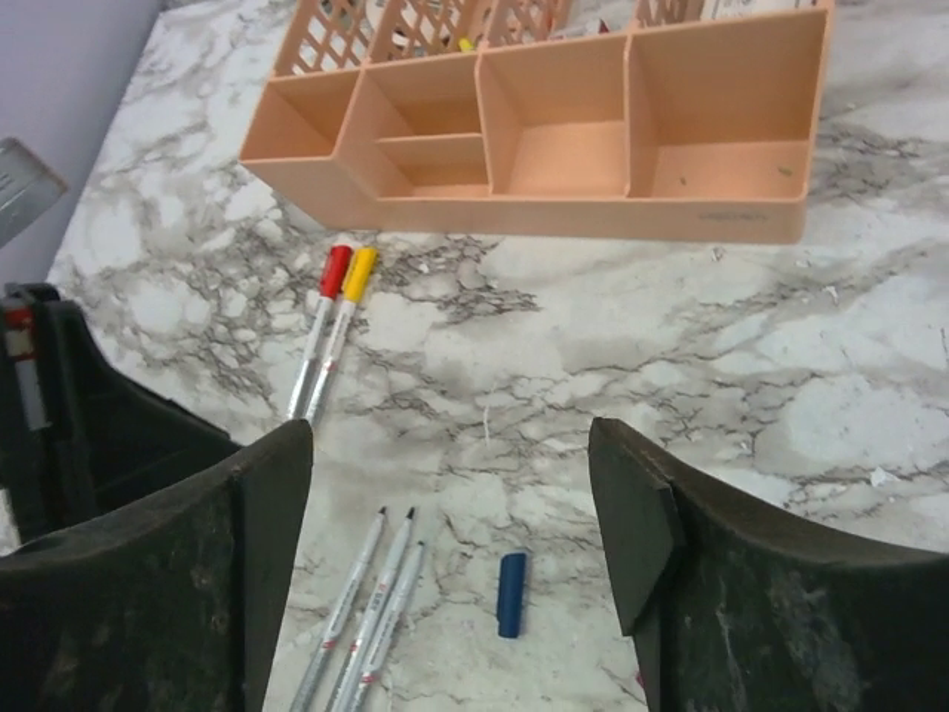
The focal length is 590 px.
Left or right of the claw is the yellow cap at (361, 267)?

From what I can see, left.

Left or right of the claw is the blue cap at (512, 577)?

From what I can see, right.

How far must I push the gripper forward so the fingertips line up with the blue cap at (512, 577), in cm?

Something like 2.2cm.

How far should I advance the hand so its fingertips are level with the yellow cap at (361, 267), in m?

Around 0.227m forward.

